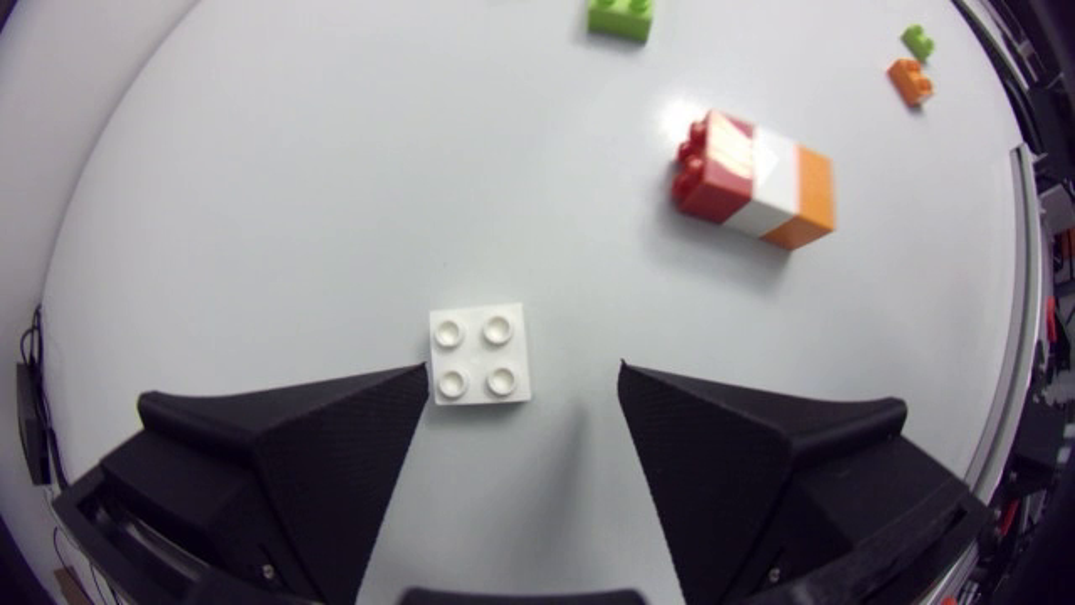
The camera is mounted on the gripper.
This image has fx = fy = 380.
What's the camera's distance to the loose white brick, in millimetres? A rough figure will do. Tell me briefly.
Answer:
Around 118 mm.
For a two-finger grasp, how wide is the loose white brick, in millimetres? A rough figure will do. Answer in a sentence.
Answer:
I'd put it at 31 mm.
